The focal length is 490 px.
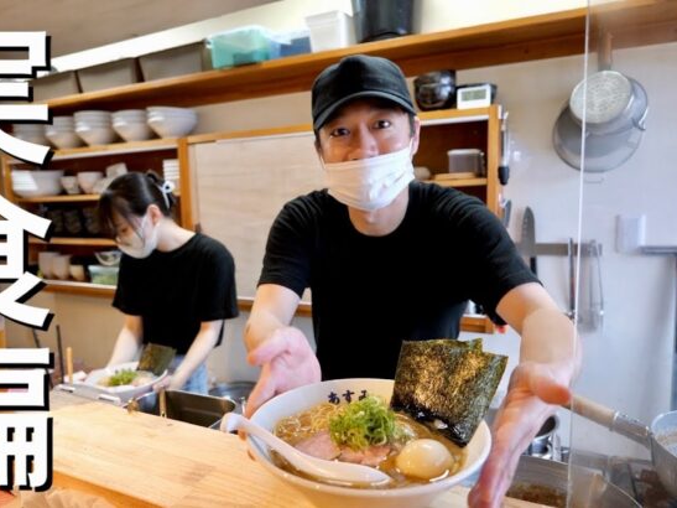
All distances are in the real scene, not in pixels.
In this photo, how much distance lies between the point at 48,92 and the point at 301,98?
6.51 feet

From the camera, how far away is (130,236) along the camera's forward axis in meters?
2.20

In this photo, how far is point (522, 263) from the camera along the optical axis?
3.98ft

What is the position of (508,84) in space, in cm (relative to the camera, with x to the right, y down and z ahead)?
(79, -79, 236)

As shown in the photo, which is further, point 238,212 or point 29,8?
point 238,212

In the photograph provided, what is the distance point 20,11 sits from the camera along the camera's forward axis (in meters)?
1.67

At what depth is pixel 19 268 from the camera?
1258mm

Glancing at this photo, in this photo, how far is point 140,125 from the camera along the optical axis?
3086 mm

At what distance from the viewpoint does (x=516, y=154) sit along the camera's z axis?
7.78 feet

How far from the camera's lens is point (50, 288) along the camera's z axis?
3823mm

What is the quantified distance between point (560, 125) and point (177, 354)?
2036mm

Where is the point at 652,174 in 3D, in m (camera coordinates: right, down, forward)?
(1.24, -0.32, 2.05)

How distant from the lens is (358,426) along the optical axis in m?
0.75

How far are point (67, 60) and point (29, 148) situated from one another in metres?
2.65

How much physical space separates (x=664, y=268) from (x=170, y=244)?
7.08ft

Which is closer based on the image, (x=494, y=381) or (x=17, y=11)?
(x=494, y=381)

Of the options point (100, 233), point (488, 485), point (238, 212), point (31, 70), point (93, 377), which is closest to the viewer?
point (488, 485)

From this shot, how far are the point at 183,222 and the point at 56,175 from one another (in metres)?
1.34

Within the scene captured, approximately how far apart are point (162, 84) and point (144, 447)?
2.39 meters

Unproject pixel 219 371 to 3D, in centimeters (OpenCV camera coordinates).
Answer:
(-78, 77, 320)

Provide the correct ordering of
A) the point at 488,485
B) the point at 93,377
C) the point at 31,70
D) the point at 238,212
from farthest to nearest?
the point at 238,212
the point at 93,377
the point at 31,70
the point at 488,485

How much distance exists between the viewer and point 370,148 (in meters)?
1.27

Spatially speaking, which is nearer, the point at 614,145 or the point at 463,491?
the point at 463,491
